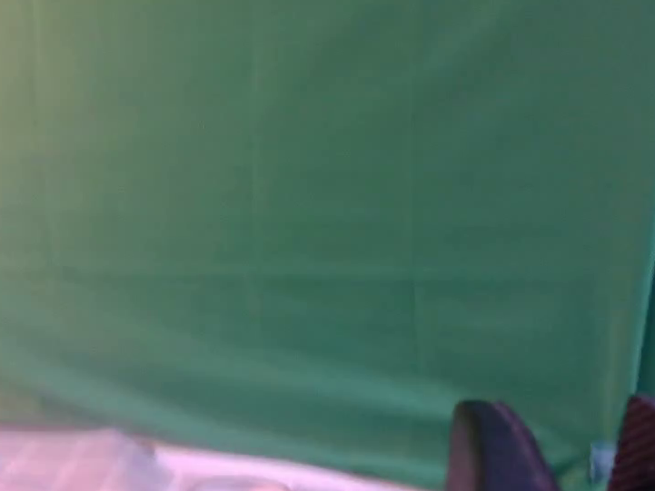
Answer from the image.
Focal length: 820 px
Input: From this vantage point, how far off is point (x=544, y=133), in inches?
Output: 24.7 in
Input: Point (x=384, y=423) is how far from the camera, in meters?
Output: 0.698 m
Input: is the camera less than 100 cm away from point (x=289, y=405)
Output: yep
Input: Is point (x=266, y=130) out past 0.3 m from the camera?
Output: yep
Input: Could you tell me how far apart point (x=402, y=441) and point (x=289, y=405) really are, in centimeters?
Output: 10.0 cm
